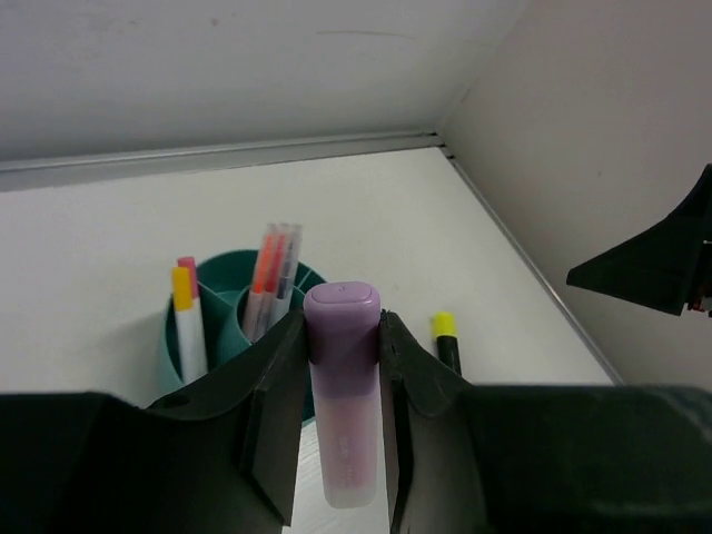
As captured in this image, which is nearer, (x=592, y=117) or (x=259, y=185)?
(x=259, y=185)

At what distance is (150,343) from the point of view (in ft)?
1.244

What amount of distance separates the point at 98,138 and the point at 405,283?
1.288 ft

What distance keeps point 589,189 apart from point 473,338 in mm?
351

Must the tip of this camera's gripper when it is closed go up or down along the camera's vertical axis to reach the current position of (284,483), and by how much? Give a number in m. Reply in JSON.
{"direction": "down", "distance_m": 0.031}

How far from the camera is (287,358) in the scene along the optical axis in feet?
0.337

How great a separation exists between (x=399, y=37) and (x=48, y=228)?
1.621 feet

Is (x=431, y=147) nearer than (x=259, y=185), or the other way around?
(x=259, y=185)

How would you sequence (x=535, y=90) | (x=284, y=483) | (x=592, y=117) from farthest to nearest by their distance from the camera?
(x=535, y=90), (x=592, y=117), (x=284, y=483)

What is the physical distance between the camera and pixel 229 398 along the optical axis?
0.249 feet

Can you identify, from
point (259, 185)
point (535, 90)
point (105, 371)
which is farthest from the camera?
point (535, 90)

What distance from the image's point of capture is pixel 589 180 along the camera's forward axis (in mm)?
708

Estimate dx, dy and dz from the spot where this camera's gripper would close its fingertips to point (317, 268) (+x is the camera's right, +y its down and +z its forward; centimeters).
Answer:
(-4.3, -1.7, 35.8)

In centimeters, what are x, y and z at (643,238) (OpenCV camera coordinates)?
(20.5, -2.1, 31.2)

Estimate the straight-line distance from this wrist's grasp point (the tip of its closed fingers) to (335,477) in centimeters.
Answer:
7.3

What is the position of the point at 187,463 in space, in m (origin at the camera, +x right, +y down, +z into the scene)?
(-0.020, 0.023, 0.051)

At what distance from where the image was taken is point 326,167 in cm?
61.4

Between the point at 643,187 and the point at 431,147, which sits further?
the point at 431,147

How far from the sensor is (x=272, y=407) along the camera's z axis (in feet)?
0.276

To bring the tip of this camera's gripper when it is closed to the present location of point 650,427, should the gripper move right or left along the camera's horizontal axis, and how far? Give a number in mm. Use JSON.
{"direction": "right", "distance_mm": 28}

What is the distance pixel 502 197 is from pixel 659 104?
0.283 m

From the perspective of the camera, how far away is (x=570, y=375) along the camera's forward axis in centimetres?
61.1

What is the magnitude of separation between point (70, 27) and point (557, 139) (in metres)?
0.682

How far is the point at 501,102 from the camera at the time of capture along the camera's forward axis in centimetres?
78.4

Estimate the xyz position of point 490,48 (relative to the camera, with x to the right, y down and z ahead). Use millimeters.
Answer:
(225, -379, 749)

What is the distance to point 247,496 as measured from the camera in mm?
69

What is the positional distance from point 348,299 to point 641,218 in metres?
0.692
